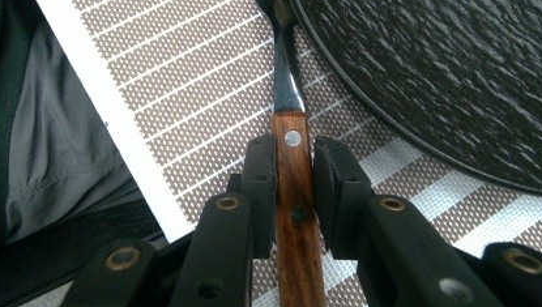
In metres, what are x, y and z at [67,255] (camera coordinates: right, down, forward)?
(-0.184, 0.092, 0.255)

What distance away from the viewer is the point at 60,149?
22.1 centimetres

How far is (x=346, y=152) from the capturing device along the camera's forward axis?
8.6cm

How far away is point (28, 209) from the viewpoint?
226mm

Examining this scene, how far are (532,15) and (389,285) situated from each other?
0.13 metres

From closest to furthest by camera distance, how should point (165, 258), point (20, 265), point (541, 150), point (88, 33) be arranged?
1. point (165, 258)
2. point (541, 150)
3. point (88, 33)
4. point (20, 265)

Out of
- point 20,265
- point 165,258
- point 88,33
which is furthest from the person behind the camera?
point 20,265

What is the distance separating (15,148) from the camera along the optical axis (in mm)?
209

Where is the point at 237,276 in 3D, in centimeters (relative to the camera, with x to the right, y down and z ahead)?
(-0.6, 2.2, 5.1)

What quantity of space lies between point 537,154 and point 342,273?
0.08 m

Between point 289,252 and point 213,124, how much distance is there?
0.06 m

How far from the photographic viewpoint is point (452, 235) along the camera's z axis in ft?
0.37

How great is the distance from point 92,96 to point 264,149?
79mm

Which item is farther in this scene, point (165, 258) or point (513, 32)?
point (513, 32)

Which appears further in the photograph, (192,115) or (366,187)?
(192,115)

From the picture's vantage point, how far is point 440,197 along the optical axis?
0.11 metres

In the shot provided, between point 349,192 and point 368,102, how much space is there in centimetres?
3.7

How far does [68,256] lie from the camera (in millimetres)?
255

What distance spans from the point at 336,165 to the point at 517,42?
10.2 centimetres

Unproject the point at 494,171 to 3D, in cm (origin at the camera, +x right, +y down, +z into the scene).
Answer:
(7.3, 0.6, 9.2)

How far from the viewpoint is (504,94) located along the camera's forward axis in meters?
0.11

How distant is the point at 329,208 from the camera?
0.256 feet
